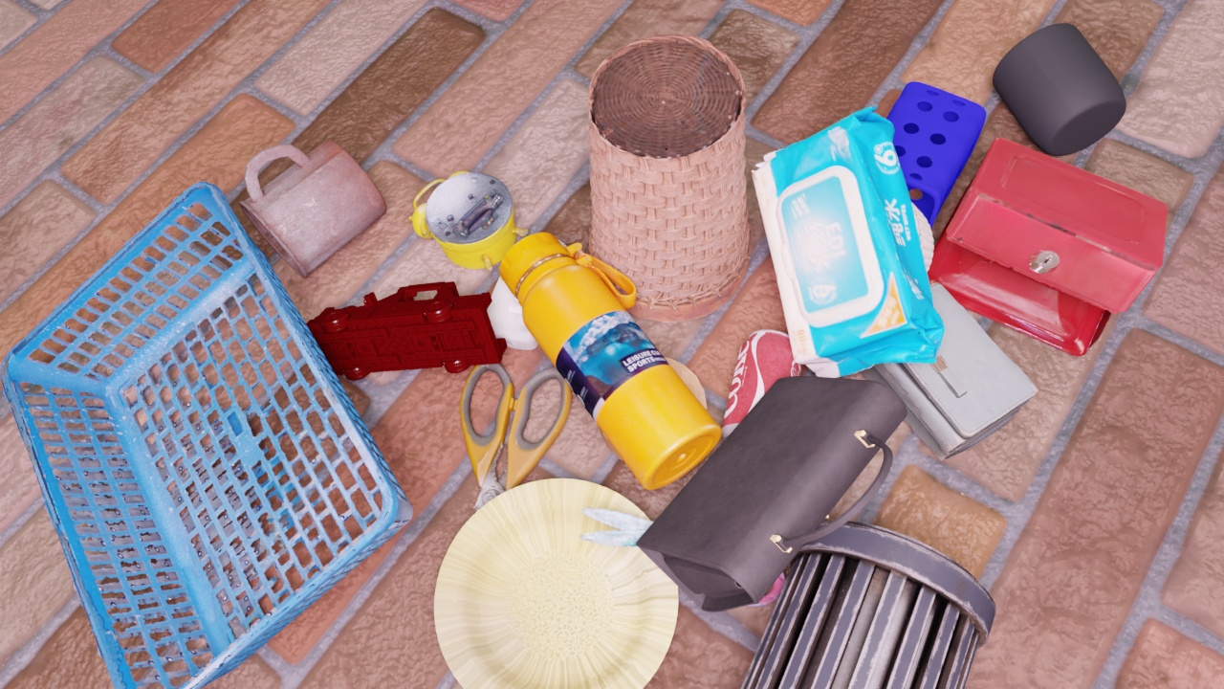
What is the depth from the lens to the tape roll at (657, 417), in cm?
74.9
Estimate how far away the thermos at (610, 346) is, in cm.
72.5
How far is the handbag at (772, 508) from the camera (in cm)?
58.4
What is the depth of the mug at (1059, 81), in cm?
83.6
